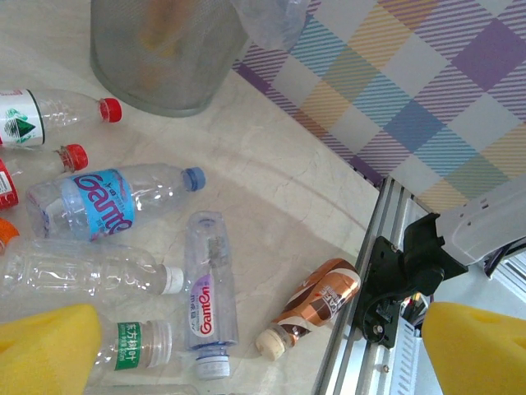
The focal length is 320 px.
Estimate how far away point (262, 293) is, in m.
0.424
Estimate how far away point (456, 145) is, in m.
0.663
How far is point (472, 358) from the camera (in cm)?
7.4
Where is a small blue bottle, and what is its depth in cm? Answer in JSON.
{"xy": [212, 320], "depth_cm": 32.0}
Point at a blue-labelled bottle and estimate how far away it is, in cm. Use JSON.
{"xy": [88, 206], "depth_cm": 31.0}
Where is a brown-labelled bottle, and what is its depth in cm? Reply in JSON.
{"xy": [320, 296], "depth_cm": 39.6}
